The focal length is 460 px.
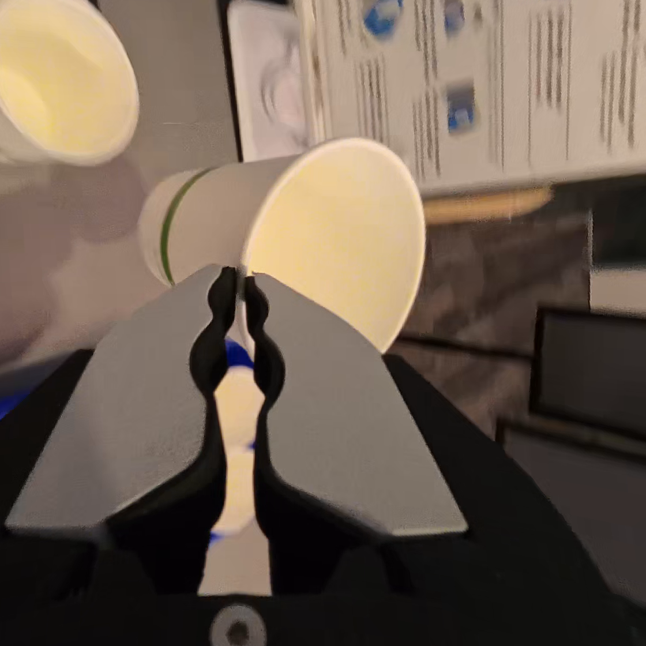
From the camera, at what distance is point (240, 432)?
0.50 m

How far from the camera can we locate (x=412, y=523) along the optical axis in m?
0.07

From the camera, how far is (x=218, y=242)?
0.492 feet

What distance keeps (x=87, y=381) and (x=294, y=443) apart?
0.04 m

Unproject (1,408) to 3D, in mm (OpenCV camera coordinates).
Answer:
(-284, 75, 361)

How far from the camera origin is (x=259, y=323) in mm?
117

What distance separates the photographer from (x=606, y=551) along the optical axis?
0.80 metres

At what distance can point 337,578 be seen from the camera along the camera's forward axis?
5.9 cm

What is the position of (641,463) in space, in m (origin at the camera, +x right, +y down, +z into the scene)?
(0.442, 0.202, 0.777)

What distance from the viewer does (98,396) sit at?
0.253 feet

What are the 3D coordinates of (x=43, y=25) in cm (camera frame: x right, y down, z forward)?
(-15.7, -16.5, 22.9)

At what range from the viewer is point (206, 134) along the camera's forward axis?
54.6 cm

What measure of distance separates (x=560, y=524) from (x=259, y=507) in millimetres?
43

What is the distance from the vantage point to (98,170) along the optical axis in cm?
45.3
